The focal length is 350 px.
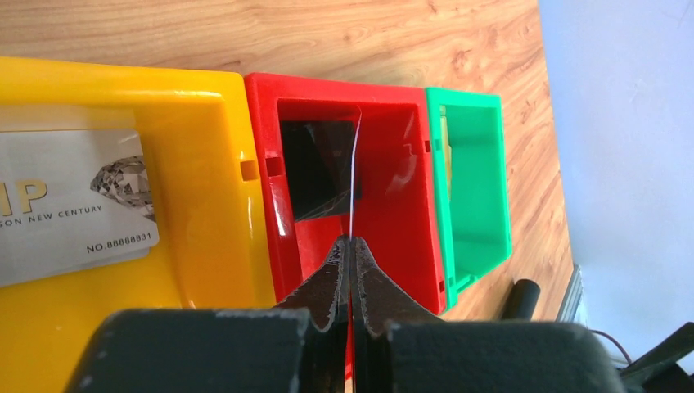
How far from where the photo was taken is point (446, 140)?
0.315m

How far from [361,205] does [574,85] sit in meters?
0.666

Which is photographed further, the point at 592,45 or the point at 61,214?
the point at 592,45

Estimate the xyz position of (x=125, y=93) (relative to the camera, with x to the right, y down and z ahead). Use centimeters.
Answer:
(-6.5, -3.0, 10.0)

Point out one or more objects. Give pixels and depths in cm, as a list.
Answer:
- thin card (352, 185): 22.9 cm
- yellow bin (205, 205): 14.3 cm
- red bin (401, 246): 23.3 cm
- silver card (74, 201): 14.2 cm

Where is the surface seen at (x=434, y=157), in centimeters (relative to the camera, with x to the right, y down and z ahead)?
(5.0, -2.6, 21.7)

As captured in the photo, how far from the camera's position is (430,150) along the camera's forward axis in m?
0.216

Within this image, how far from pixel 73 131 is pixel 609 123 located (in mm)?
837

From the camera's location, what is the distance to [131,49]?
0.552 ft

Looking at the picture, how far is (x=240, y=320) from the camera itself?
0.110ft

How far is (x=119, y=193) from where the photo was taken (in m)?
0.153

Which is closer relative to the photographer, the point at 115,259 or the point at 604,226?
the point at 115,259

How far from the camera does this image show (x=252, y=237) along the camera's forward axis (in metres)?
0.130

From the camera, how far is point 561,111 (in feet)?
2.396

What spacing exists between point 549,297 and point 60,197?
2.494 ft

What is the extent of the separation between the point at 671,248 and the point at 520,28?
565 millimetres

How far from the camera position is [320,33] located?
10.09 inches

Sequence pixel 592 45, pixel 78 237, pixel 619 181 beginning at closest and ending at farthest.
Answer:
pixel 78 237 < pixel 592 45 < pixel 619 181
